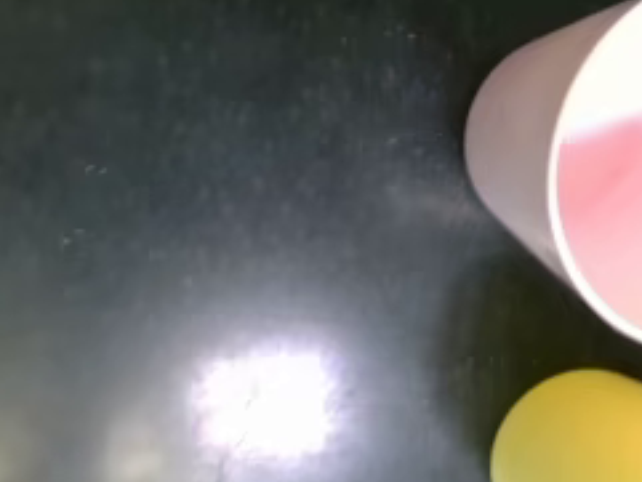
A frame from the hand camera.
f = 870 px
Estimate depth: the surface at 515,248. A rough figure will do. Answer: about 26 centimetres
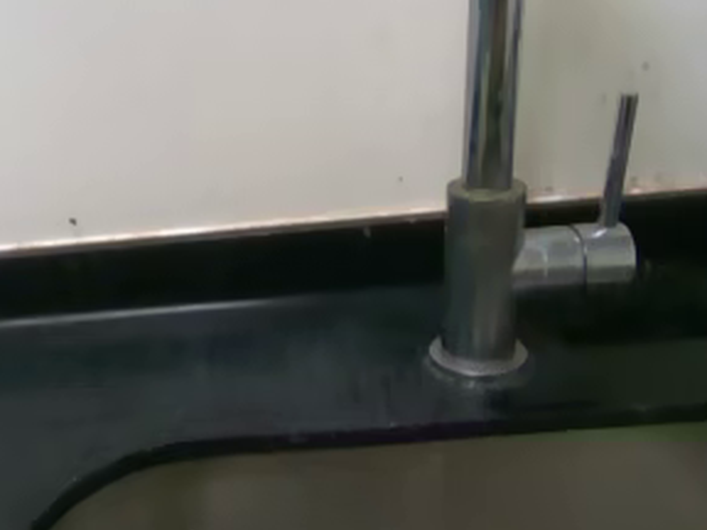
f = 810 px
Estimate depth: the surface at 315,219. A rough figure will do. Answer: about 50 centimetres
